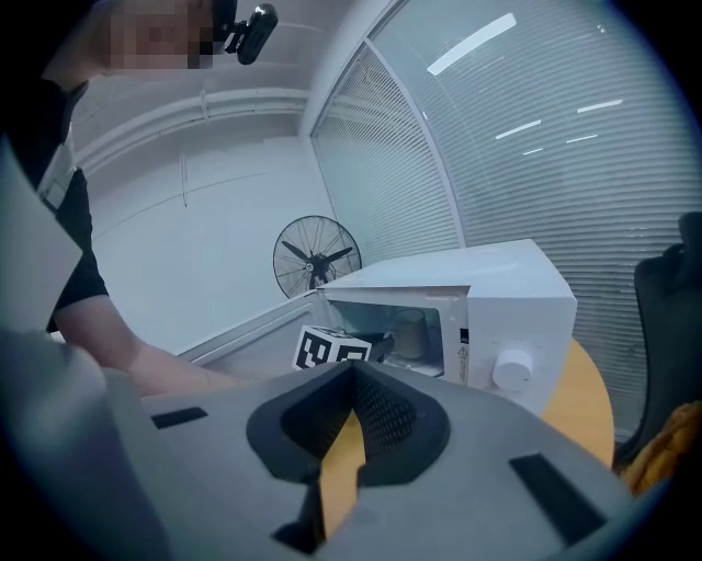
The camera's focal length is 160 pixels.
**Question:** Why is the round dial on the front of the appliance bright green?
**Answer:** The round dial isn't green; it is white.

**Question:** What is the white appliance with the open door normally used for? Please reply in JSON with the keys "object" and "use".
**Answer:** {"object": "microwave", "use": "heating food and drinks"}

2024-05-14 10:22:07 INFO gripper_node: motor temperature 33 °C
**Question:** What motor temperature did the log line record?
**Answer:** 33 °C

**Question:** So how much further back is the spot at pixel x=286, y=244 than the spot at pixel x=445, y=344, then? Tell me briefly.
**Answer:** Estimated 1.08 metres.

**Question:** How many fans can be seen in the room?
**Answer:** There is one fan, near the back wall.

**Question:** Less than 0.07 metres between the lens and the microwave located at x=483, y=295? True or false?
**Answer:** False.

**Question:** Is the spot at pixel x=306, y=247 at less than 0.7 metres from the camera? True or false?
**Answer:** False.

